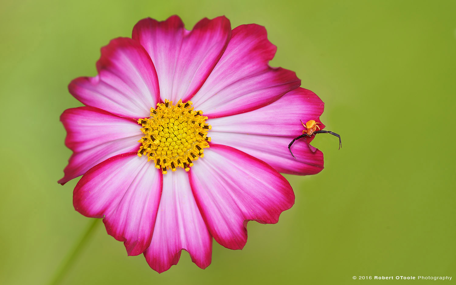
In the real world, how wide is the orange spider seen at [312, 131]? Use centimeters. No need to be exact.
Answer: around 1 centimeter
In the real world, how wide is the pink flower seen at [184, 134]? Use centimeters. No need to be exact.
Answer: around 6 centimeters
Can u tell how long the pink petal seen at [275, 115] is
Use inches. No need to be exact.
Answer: around 1 inch
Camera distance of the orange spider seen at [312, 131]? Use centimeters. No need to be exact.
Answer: around 9 centimeters
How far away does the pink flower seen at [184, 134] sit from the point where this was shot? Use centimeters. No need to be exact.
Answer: around 9 centimeters
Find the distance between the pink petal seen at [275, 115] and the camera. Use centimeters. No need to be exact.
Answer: around 9 centimeters
